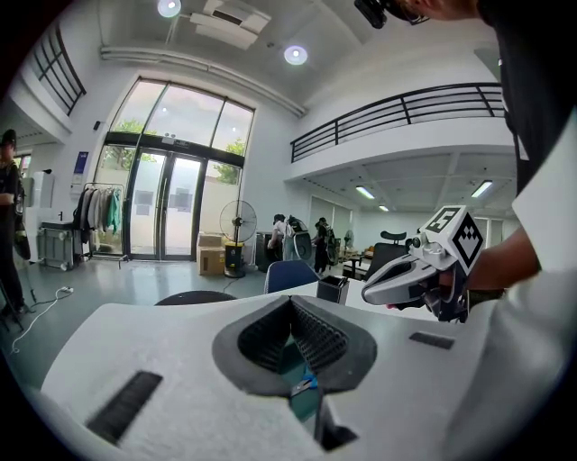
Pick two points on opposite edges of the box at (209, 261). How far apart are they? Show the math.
Real span ≈ 51.5 cm
Edges: (196, 261), (224, 261)
Apparent span = 224 - 196 = 28 px
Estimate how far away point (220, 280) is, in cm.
223.9
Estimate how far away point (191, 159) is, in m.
2.658
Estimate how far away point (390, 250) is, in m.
1.491
